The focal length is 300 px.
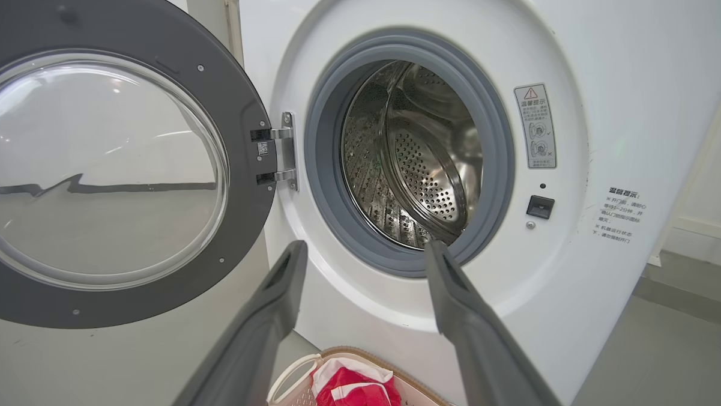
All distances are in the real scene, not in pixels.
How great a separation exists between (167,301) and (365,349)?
351 millimetres

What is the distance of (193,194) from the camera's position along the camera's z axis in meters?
0.445

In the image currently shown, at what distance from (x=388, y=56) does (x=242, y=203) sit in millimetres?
320

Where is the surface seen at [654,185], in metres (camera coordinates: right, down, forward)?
(0.241, -0.015, 0.237)

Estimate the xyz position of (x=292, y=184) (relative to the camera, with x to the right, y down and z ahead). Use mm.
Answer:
(-130, -34, 560)

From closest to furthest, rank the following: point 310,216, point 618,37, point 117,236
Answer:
point 618,37 → point 117,236 → point 310,216

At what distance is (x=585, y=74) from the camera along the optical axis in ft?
0.820

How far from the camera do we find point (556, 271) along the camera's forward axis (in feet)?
0.972

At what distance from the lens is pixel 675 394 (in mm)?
579

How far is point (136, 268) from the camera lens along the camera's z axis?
42.2 cm

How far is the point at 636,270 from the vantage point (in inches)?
10.09

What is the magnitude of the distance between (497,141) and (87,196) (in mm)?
513

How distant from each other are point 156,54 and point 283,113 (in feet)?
0.645

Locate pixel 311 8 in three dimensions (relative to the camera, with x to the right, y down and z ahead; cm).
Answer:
(-6.7, -26.3, 41.2)

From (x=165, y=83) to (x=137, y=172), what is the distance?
0.416ft

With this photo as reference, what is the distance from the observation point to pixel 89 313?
0.389 meters

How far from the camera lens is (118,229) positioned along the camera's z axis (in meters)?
0.402

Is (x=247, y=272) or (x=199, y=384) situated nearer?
(x=199, y=384)

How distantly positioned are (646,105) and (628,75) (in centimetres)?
2.7

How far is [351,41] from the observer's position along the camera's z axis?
40.6cm

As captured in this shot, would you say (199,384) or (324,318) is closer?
(199,384)

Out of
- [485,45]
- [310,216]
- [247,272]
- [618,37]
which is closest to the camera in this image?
[618,37]
